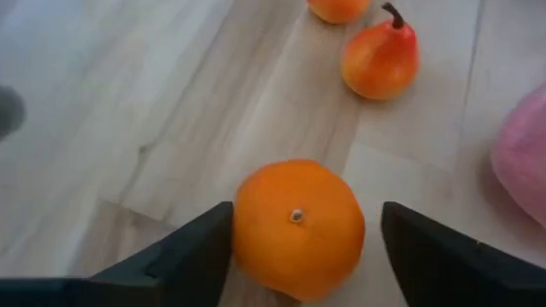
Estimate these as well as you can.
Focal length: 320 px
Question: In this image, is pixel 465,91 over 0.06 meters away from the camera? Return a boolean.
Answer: True

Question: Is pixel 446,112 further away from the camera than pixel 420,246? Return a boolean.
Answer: True

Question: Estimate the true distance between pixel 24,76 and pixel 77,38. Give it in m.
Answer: 0.029 meters.

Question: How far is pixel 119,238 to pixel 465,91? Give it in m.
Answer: 0.162 meters.

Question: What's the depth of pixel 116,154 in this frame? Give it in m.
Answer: 0.130 meters.

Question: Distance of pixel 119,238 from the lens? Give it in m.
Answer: 0.116 meters.

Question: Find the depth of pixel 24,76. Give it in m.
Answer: 0.144 meters.

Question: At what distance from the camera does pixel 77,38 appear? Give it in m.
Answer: 0.154 meters.

